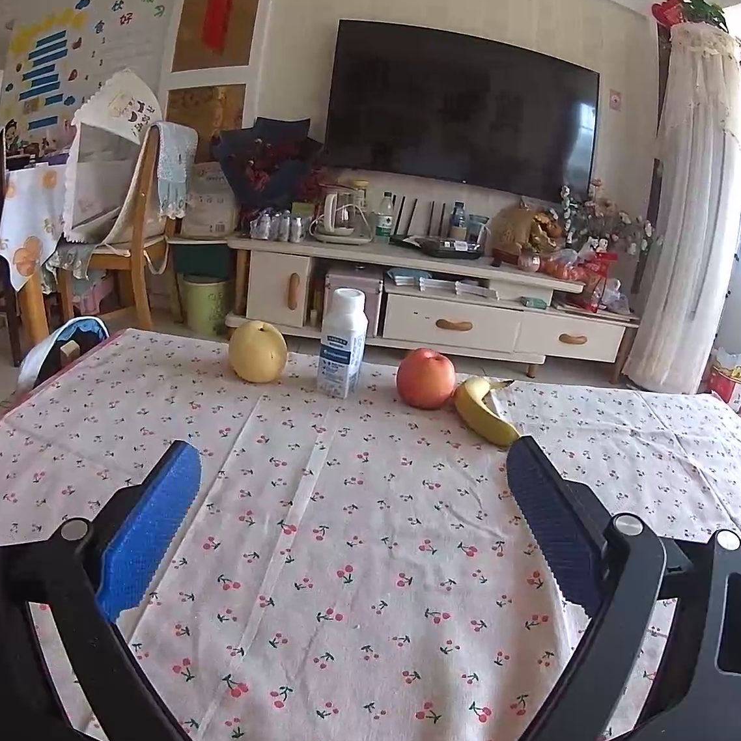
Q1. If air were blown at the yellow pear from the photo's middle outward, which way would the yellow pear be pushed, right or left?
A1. left

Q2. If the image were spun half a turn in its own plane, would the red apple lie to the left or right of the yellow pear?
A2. left

